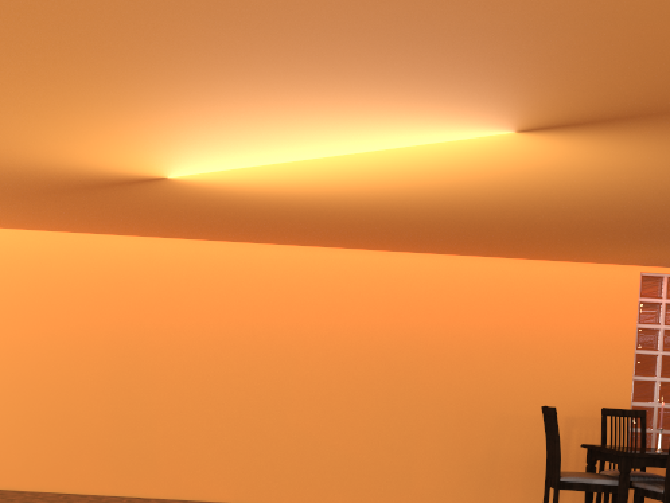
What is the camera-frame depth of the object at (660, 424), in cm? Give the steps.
Opposite edges: (662, 397), (658, 452)
Real span parallel to the image plane ≈ 31.8 cm
Span in pixels = √((662 - 658)² + (452 - 397)²) = 55 px
Focal length ≈ 1190 px
Depth = focal length · real span / span in pixels = 1190 · 31.8 / 55 = 688.0 cm
